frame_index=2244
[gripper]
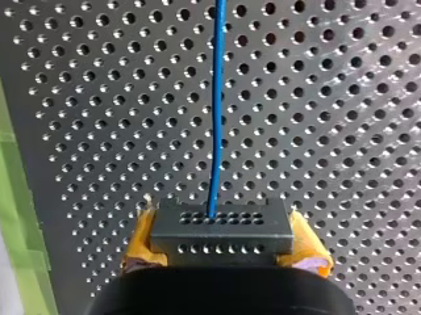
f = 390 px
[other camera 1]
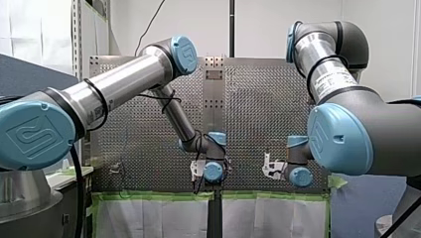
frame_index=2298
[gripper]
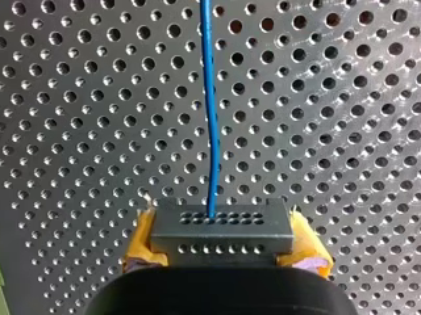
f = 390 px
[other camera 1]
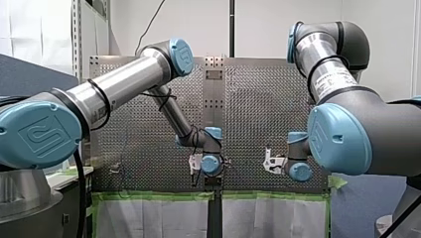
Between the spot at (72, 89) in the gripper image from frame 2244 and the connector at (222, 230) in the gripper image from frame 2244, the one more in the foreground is the connector at (222, 230) in the gripper image from frame 2244.
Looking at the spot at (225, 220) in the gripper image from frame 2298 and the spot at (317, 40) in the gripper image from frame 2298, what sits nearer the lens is the spot at (225, 220) in the gripper image from frame 2298.
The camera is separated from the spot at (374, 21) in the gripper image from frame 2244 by 27.4 cm.
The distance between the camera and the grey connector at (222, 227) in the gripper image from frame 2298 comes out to 11.6 cm.
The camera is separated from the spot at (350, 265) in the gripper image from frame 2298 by 33.1 cm.
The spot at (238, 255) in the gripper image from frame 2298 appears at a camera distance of 11.5 cm.
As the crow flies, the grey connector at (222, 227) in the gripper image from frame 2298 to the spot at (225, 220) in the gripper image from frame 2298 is 0.4 cm.
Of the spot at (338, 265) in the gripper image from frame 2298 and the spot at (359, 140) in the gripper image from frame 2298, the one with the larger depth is the spot at (338, 265) in the gripper image from frame 2298.
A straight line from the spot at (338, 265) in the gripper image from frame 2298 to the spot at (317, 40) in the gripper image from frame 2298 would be 18.8 cm long.
